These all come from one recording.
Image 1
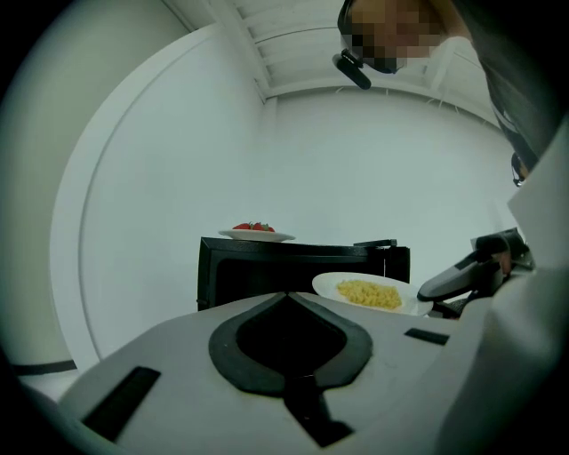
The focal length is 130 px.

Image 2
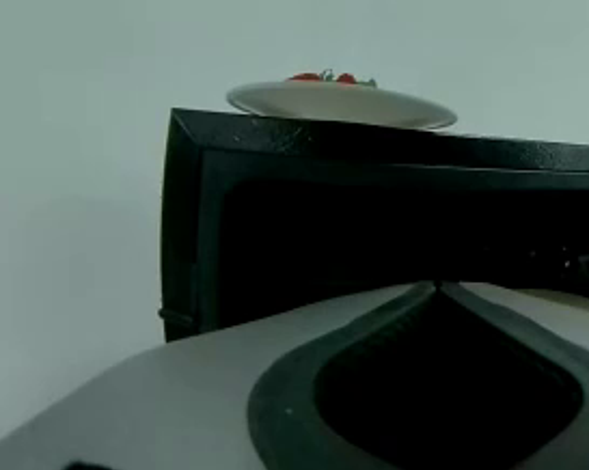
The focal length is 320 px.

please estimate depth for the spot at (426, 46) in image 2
roughly 0.754 m

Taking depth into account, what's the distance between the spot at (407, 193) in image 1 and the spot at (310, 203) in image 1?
roughly 0.748 m

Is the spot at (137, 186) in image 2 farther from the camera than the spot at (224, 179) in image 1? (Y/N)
N

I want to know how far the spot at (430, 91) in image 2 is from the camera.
roughly 0.783 m

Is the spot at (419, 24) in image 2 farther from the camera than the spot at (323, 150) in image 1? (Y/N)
N

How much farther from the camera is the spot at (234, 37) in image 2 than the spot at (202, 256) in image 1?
0.470 m

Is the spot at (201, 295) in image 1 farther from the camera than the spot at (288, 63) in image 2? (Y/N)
N

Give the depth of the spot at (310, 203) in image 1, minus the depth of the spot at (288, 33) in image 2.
0.169 m

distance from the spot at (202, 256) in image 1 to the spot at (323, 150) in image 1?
roughly 1.138 m

